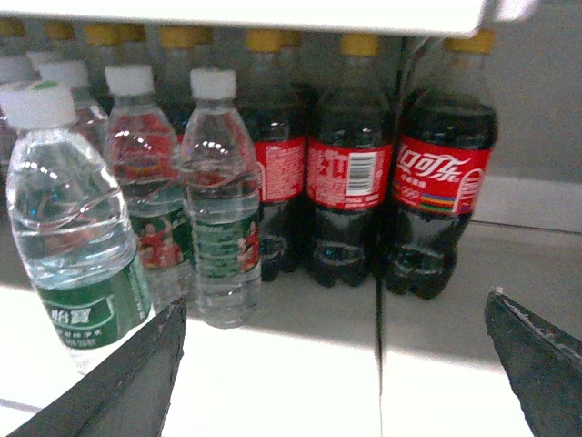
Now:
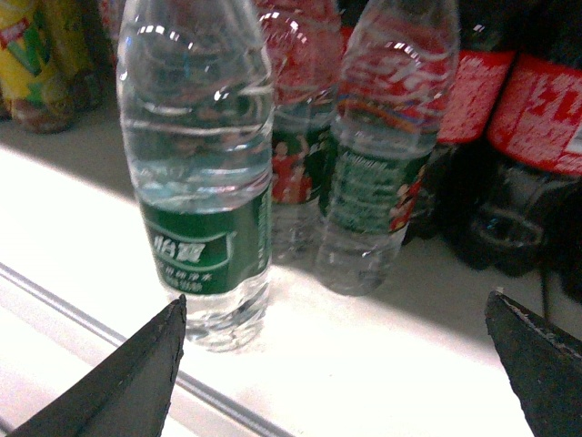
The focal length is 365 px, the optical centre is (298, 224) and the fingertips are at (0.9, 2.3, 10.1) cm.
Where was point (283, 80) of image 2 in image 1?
[140, 178]
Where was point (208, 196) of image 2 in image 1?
[87, 274]
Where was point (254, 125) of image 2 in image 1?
[112, 218]
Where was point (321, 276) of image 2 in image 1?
[207, 317]
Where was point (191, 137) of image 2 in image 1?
[67, 235]
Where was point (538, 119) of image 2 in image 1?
[325, 178]
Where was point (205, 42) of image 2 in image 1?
[65, 175]
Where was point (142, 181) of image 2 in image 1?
[36, 274]
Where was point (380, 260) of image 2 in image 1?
[245, 295]
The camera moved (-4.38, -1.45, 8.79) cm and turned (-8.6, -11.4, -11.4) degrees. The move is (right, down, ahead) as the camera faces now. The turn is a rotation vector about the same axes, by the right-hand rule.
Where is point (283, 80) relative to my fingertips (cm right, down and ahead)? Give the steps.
Match in image 1: (140, 178)
Lens distortion: small
Corrected for the turn = (140, 178) rotated by (8.6, 11.4, 11.4) degrees = (233, 103)
Disparity in x = 233 − 283 = -50 px
Pixels from centre = 233 − 298 = -65 px
Depth = (focal length × move right − pixels from centre × move ahead) ÷ disparity = (365 × (-4.38) − (-65) × 8.79) ÷ (-50) = (-1598.7 − (-571.35)) ÷ (-50) = -1027.35 ÷ (-50) = 20.5 cm
Right of the camera = (x − centre x) × depth ÷ focal length = (283 − 298) × 20.5 ÷ 365 = -0.8 cm
Down from the camera = (y − centre y) × depth ÷ focal length = (80 − 224) × 20.5 ÷ 365 = -8.1 cm
Offset = (right, down, depth) − fingertips = (-0.8, -8.1, 20.5) − (0.9, 2.3, 10.1) = (-1.7, -10.4, 10.4) cm
Between the fingers? no
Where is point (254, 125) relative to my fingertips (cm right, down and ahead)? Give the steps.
Match in image 1: (112, 218)
Lens distortion: small
Corrected for the turn = (112, 218) rotated by (8.6, 11.4, 11.4) degrees = (203, 137)
Disparity in x = 203 − 254 = -51 px
Pixels from centre = 203 − 298 = -95 px
Depth = (focal length × move right − pixels from centre × move ahead) ÷ disparity = (365 × (-4.38) − (-95) × 8.79) ÷ (-51) = (-1598.7 − (-835.05)) ÷ (-51) = -763.65 ÷ (-51) = 15.0 cm
Right of the camera = (x − centre x) × depth ÷ focal length = (254 − 298) × 15.0 ÷ 365 = -1.8 cm
Down from the camera = (y − centre y) × depth ÷ focal length = (125 − 224) × 15.0 ÷ 365 = -4.1 cm
Offset = (right, down, depth) − fingertips = (-1.8, -4.1, 15.0) − (0.9, 2.3, 10.1) = (-2.7, -6.4, 4.9) cm
Between the fingers? no
